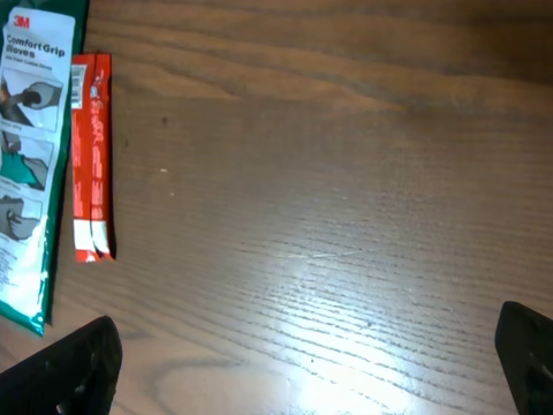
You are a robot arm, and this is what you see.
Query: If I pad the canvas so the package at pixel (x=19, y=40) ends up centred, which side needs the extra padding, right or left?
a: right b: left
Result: b: left
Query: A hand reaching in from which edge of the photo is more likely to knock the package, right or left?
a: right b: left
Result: b: left
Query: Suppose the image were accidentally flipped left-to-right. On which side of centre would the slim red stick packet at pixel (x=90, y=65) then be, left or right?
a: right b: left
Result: a: right
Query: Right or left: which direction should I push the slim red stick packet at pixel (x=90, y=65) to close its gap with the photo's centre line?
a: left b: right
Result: b: right
